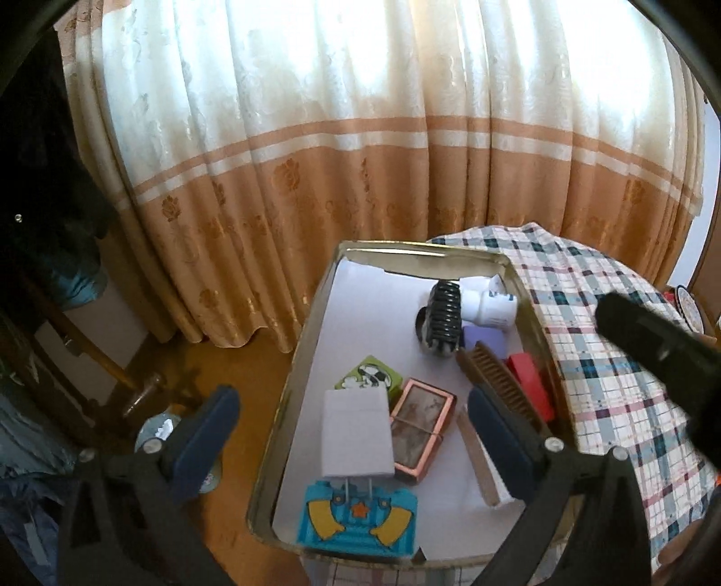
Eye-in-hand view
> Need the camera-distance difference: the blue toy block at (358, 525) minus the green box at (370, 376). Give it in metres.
Looks like -0.074 m.
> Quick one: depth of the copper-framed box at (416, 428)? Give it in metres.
That's 0.170 m.
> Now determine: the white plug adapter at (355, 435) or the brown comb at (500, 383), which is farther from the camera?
My answer is the brown comb.
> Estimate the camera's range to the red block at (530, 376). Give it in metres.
Approximately 0.172 m.
